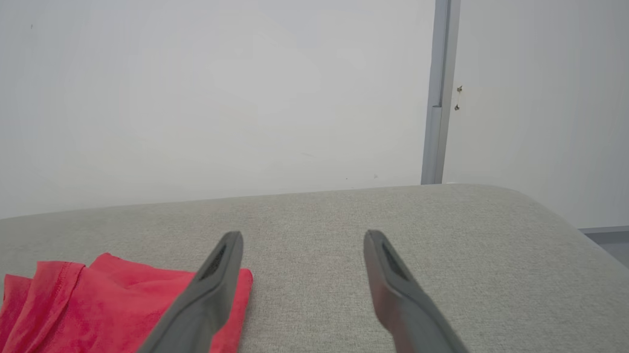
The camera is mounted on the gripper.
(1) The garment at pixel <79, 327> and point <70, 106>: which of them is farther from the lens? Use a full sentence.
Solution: In this photo, of the garment at pixel <79, 327> and point <70, 106>, the more distant one is point <70, 106>.
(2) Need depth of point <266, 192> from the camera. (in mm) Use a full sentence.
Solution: The distance from the camera to point <266, 192> comes out to 708 millimetres.
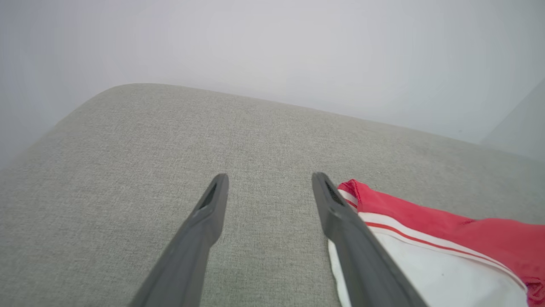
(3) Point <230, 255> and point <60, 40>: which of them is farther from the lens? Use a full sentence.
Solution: In this photo, of point <230, 255> and point <60, 40>, the more distant one is point <60, 40>.
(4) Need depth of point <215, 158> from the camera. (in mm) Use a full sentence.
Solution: The distance from the camera to point <215, 158> comes out to 244 millimetres.
